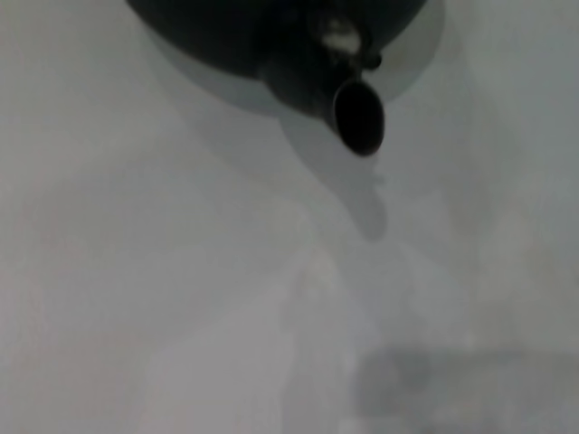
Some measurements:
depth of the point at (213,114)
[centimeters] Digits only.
20.7

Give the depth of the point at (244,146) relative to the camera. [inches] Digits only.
8.2

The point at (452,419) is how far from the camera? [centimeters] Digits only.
19.9

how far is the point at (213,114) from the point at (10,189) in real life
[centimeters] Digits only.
7.4

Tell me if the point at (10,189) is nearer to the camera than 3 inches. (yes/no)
No.

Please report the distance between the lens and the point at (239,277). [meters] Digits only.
0.195

